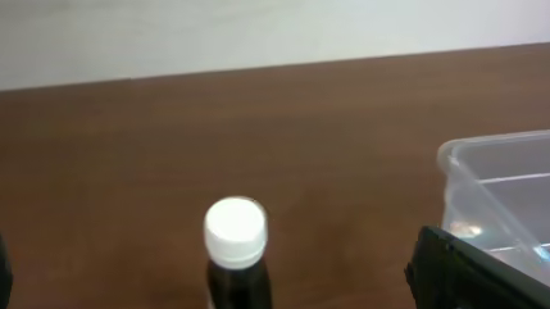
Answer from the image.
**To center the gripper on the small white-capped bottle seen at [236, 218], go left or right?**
Right.

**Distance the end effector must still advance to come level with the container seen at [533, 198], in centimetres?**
16.5 centimetres.

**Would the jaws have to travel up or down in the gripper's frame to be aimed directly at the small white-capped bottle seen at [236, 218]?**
Down.

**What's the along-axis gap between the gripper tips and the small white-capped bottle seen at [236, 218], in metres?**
0.086 metres.

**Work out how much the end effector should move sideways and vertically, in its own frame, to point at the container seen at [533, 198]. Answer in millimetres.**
Right: 229 millimetres; down: 118 millimetres.

